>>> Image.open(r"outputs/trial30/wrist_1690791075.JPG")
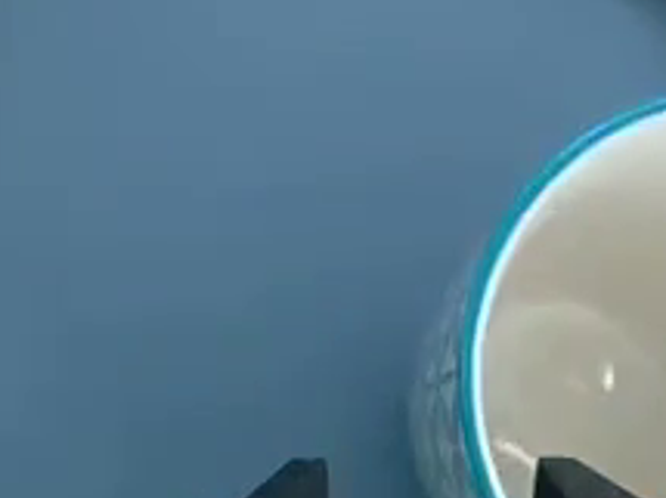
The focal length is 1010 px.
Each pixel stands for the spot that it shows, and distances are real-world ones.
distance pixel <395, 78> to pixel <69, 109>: 7.8cm
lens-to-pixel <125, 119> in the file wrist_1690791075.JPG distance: 24.4cm
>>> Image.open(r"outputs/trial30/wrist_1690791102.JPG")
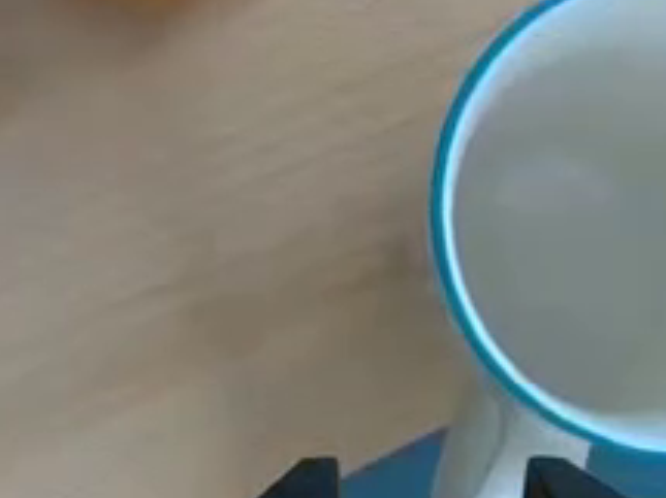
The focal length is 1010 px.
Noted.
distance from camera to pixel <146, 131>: 27.9cm
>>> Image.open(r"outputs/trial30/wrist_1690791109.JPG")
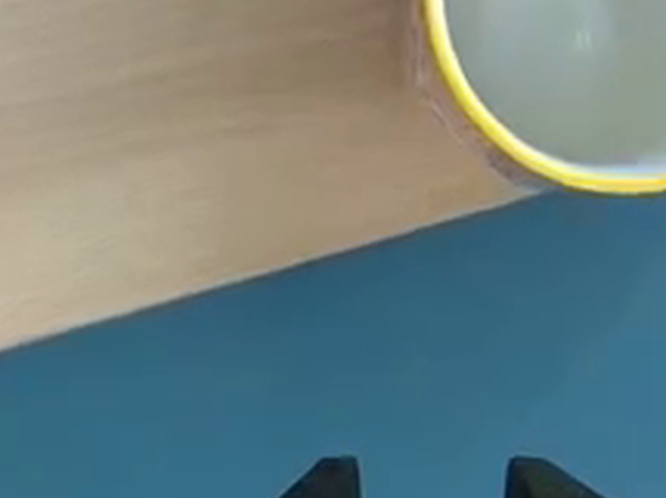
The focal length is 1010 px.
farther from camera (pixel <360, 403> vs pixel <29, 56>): pixel <360, 403>
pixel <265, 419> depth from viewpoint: 35.4cm
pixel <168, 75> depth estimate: 30.5cm
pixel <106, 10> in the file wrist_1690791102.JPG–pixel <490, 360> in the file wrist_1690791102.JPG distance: 16.7cm
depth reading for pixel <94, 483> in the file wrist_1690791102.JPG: 26.7cm
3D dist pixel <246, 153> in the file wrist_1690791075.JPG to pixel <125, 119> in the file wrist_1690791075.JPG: 3.0cm
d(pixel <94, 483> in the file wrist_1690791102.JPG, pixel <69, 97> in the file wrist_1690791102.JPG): 10.5cm
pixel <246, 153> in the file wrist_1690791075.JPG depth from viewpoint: 24.4cm
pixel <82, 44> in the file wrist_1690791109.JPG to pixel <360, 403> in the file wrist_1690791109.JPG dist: 15.2cm
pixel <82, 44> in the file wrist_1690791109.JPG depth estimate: 30.3cm
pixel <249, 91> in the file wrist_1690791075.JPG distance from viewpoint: 24.8cm
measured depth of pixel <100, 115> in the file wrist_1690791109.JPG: 30.4cm
